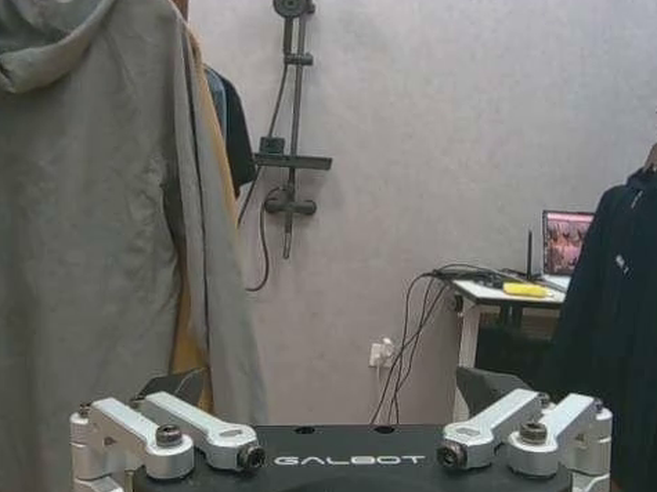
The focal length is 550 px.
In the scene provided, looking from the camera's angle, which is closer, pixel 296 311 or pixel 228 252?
pixel 228 252

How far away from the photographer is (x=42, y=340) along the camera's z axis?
59.5cm

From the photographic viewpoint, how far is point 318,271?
2061 mm

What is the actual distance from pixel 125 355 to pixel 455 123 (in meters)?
1.689

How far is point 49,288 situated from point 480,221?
5.682 ft

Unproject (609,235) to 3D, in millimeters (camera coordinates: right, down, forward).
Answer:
(639, -23, 1269)

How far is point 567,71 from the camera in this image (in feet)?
6.673

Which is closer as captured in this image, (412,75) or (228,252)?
(228,252)

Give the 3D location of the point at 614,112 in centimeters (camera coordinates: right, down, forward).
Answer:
(105.6, -49.3, 206.0)

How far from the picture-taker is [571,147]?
6.773ft

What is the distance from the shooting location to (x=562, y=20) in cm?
201.4

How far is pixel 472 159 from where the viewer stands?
2049mm

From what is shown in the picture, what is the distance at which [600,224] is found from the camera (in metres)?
1.307

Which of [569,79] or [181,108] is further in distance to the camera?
[569,79]

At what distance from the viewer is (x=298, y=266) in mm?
2055

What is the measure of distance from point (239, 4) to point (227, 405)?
170.0cm

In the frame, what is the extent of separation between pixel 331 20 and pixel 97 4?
152.9 cm

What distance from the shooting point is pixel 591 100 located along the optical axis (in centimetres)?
205.0

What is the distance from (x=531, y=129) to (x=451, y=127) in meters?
0.298

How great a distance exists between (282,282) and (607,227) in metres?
1.144

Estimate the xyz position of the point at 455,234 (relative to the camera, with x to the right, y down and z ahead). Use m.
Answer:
(0.476, -0.043, 2.075)
